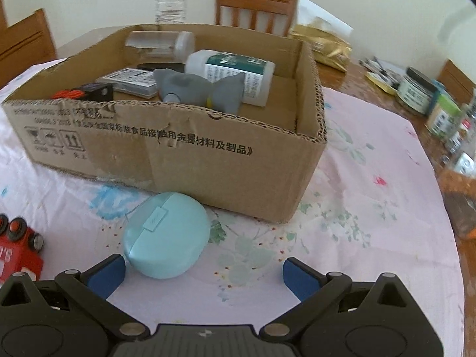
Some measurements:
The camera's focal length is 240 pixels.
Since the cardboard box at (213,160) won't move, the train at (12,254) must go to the right in the image to meet it.
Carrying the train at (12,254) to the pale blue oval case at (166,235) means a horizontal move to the right in the frame.
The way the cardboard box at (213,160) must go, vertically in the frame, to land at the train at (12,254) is down.
